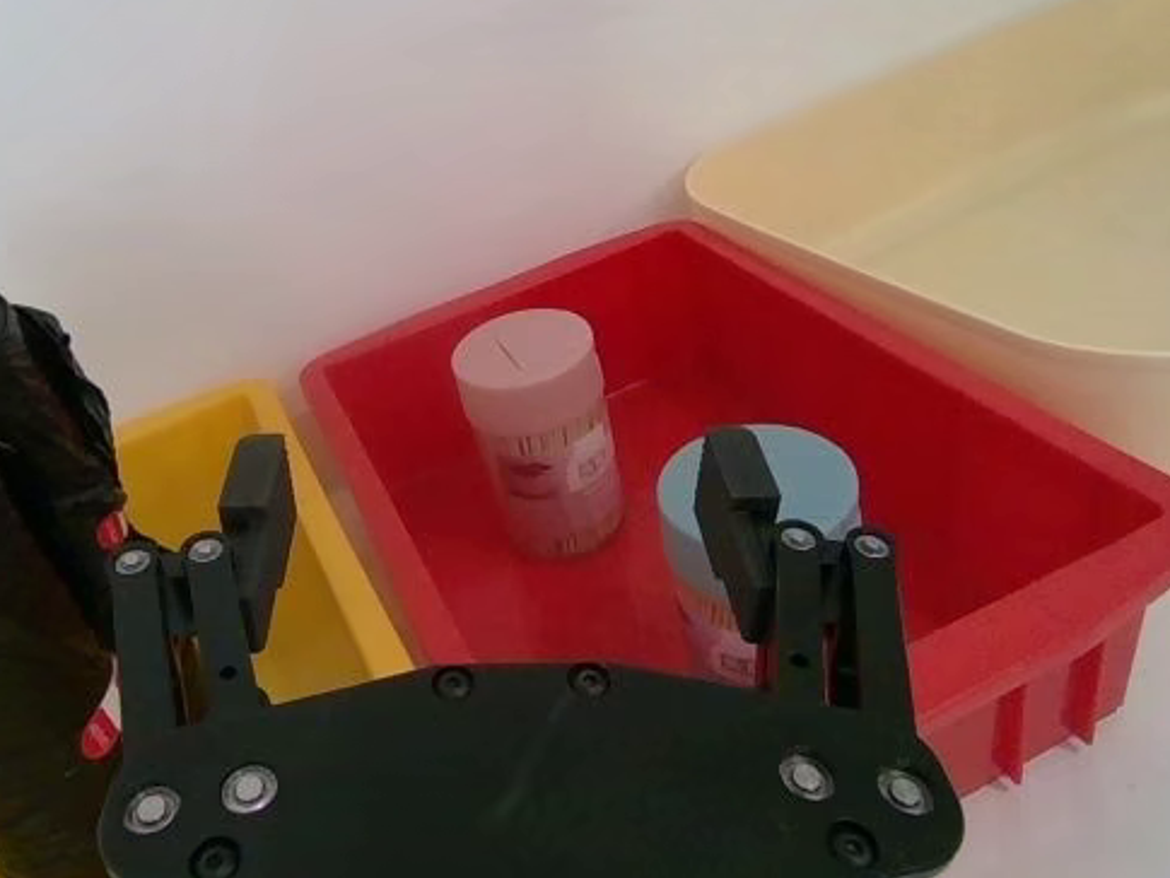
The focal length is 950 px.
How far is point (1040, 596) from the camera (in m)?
0.21
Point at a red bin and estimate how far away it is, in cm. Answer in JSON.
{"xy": [1050, 623], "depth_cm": 20.8}
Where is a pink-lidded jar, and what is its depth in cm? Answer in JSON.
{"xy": [536, 432], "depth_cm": 32.1}
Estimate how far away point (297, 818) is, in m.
0.10
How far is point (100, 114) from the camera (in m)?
0.34
